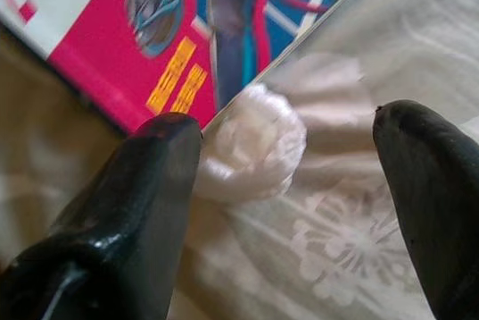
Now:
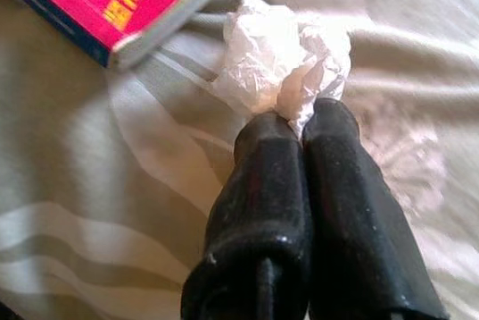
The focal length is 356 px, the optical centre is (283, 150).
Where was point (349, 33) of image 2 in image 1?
[353, 121]
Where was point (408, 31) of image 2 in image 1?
hidden
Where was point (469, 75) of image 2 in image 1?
hidden
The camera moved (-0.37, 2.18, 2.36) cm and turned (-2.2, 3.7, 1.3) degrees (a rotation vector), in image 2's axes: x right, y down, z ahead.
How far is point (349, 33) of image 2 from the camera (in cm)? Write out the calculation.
Match in image 1: (353, 121)
Lens distortion: small
With the camera's turn undone = (353, 121) rotated by (2.2, -3.7, -1.3) degrees = (329, 106)
Parallax in y = 106 − 33 = 73 px
Pixels from centre = 106 − 150 = -44 px
Depth = (focal length × move down − pixels from centre × move ahead) ÷ parallax = (356 × 2.18 − (-44) × 2.36) ÷ 73 = (776.08 − (-103.84)) ÷ 73 = 879.92 ÷ 73 = 12.1 cm
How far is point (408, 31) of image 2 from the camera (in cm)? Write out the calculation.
Match in image 1: hidden, so can't triangulate
Depth by eye ≈ 12.5 cm
